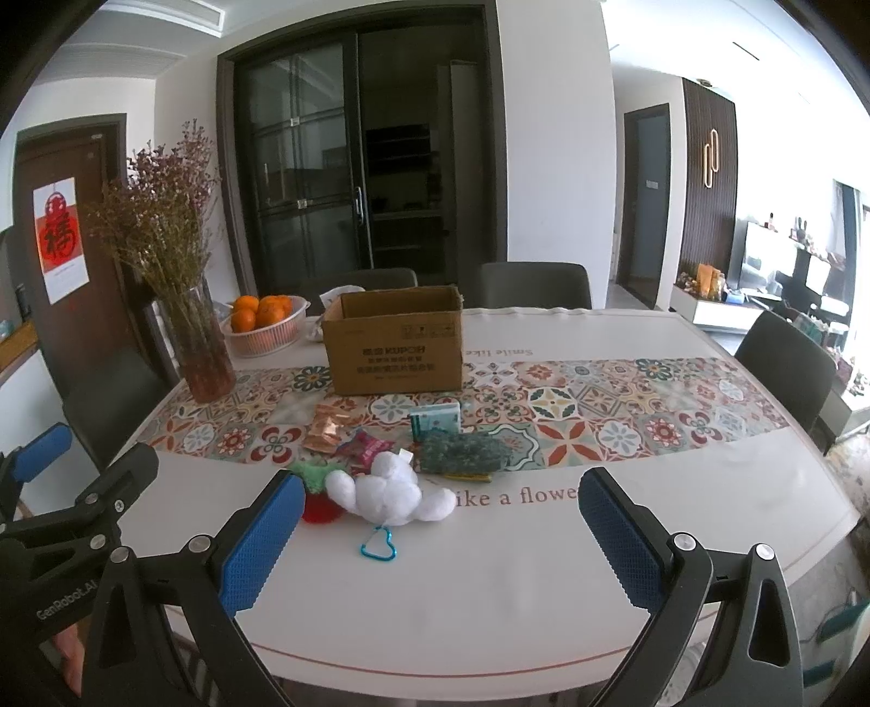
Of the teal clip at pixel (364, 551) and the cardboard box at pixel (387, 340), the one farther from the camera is the cardboard box.
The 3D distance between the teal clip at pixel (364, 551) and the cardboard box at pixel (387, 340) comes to 0.330 meters.
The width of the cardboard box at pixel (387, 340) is 0.230 meters.
